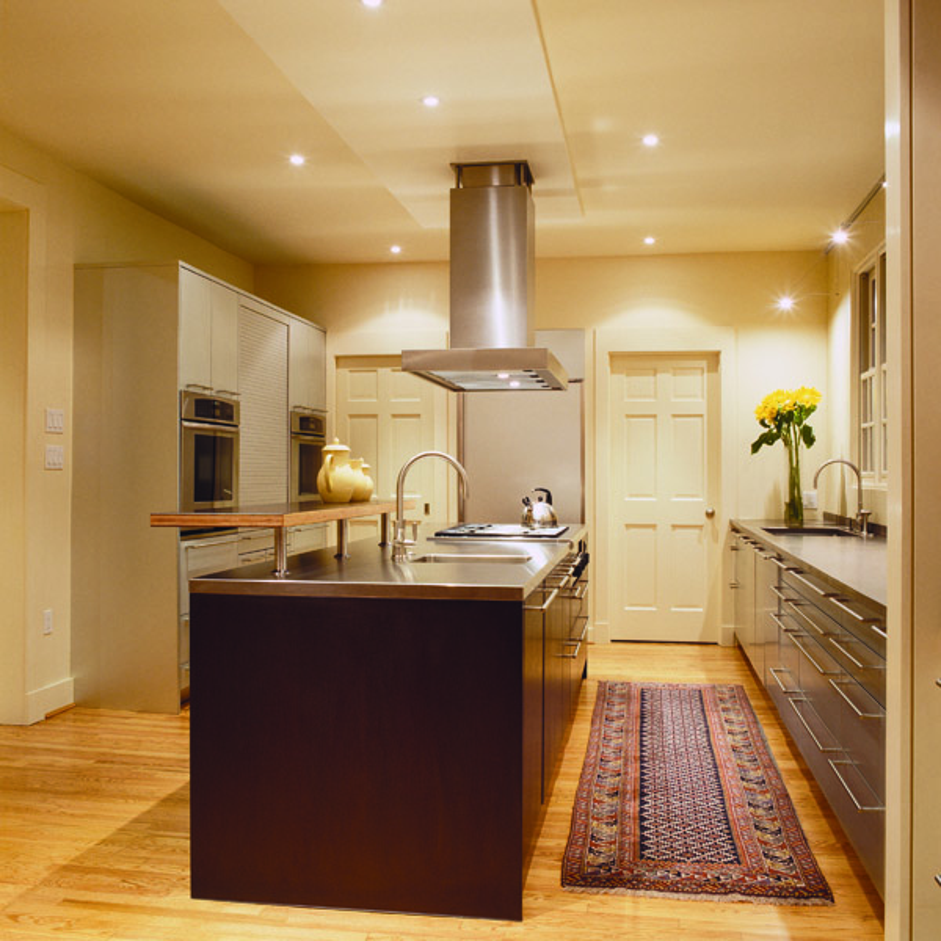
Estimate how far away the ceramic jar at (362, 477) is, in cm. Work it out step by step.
Endpoints: (361, 458), (363, 502)
True span ≈ 15.9 cm
Span in the image = √((363 − 361)² + (502 − 458)²) = 44 px
Focal length ≈ 870 px
Depth = focal length × true span / span in the image = 870 × 15.9 / 44 = 314.4 cm
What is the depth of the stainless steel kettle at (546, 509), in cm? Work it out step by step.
Endpoints: (542, 487), (545, 527)
True span ≈ 23.3 cm
Span in the image = √((545 − 542)² + (527 − 487)²) = 40 px
Depth = focal length × true span / span in the image = 870 × 23.3 / 40 = 506.8 cm
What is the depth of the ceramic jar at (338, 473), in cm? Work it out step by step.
Endpoints: (336, 441), (336, 503)
True span ≈ 21.9 cm
Span in the image = 503 − 441 = 62 px
Depth = focal length × true span / span in the image = 870 × 21.9 / 62 = 307.3 cm
